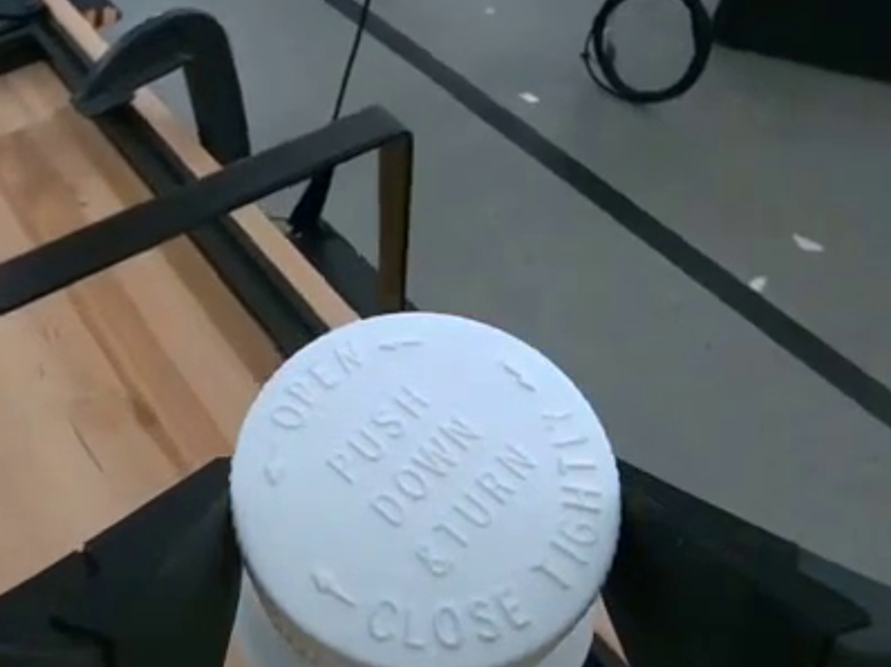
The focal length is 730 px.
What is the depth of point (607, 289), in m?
1.434
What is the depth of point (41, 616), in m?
0.061
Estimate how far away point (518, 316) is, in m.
1.402
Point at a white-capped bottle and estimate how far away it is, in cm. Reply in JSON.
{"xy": [426, 502], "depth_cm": 9.2}
